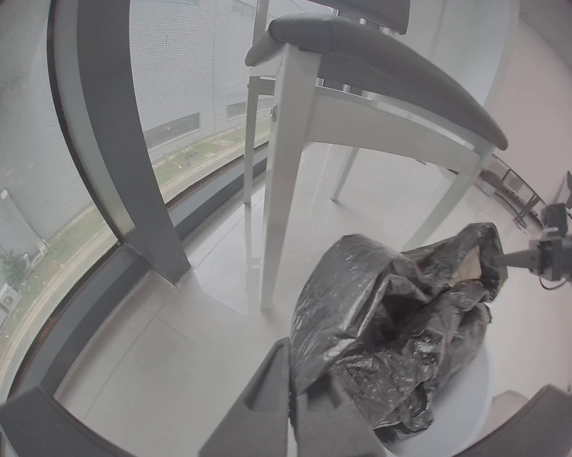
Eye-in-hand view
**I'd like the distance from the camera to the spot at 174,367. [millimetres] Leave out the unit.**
279

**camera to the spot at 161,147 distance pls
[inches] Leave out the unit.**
15.9

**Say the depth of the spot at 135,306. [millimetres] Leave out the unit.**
338

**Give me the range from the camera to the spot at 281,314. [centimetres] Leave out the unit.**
39.9

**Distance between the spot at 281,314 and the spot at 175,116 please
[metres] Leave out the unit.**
0.559

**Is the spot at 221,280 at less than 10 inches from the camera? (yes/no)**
No

